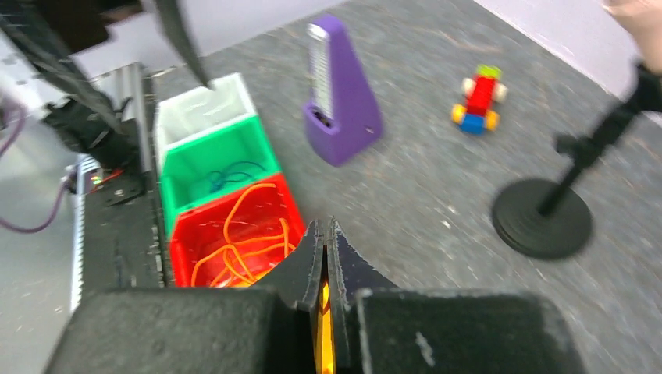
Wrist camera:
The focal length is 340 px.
Measured horizontally, which is nearer the right border of the photo: the purple metronome at 341,109 or the toy brick car at 476,120?
[A] the toy brick car
[B] the purple metronome
Answer: A
Which would a vertical shutter slit moving right-to-left across the frame expose last, the purple metronome at 341,109 or the toy brick car at 476,120?
[A] the toy brick car
[B] the purple metronome
Answer: B
